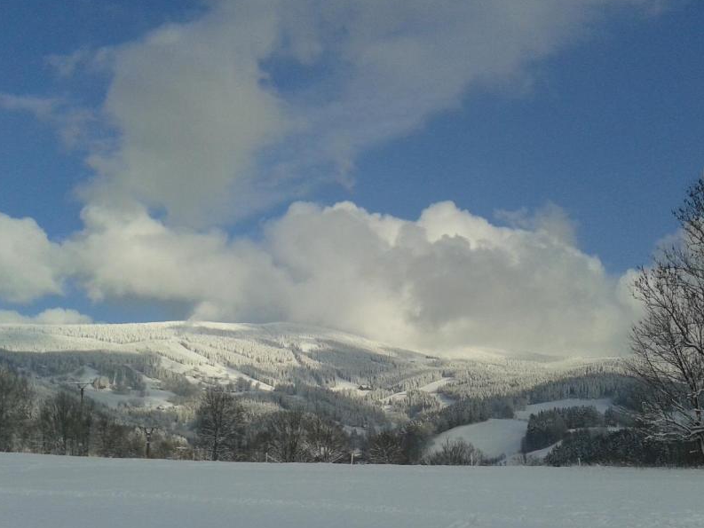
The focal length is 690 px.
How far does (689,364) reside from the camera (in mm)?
29174

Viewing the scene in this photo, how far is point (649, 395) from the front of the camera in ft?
102

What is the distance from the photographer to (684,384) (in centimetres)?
2987

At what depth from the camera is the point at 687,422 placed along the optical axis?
2838 cm

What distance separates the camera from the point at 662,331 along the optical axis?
29.8 metres

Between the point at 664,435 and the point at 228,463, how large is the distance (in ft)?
66.6

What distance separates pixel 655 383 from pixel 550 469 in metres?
5.92

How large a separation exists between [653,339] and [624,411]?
181 inches

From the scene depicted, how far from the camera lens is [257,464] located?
33980mm

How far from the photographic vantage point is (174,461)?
34745 millimetres

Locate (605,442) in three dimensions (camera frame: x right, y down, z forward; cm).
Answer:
(2424, 1709, 6590)

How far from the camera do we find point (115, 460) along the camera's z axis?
117ft

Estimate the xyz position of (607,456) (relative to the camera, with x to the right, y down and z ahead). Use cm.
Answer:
(1985, 1500, 5356)

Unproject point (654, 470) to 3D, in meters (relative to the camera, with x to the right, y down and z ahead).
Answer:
(12.28, 8.41, 28.00)

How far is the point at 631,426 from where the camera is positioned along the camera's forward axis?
34985mm

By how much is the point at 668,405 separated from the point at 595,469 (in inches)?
164
